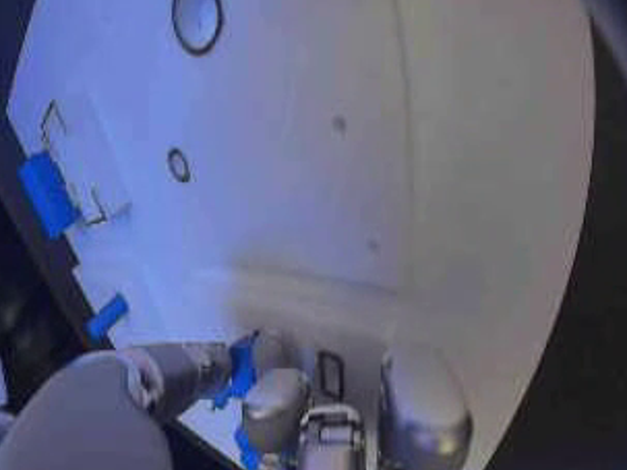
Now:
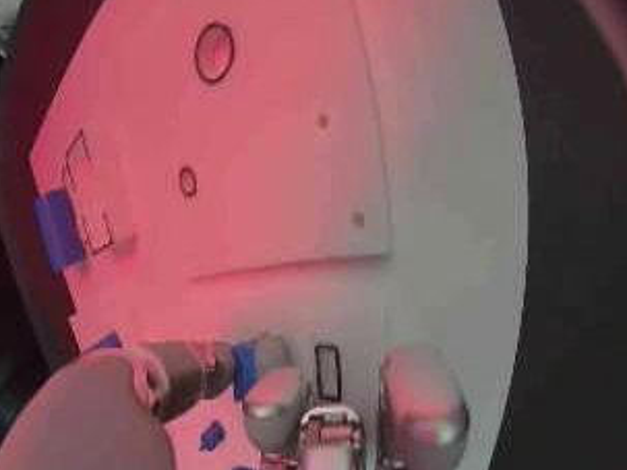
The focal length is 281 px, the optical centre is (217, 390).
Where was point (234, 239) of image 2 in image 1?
[235, 234]
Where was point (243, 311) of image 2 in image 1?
[248, 300]
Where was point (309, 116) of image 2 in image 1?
[321, 116]
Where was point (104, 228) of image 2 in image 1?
[95, 207]
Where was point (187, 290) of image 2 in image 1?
[189, 269]
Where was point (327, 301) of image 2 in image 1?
[335, 310]
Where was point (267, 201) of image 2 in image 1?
[270, 202]
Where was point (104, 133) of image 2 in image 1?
[79, 102]
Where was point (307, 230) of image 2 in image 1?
[315, 242]
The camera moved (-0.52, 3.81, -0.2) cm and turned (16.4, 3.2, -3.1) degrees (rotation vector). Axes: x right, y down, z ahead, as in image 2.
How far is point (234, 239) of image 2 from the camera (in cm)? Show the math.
In image 1: (235, 234)
Lens distortion: too large to triangulate
Depth by eye ≈ 12.5 cm
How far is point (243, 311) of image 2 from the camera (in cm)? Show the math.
In image 1: (248, 300)
Lens distortion: too large to triangulate
Depth by eye ≈ 14.6 cm
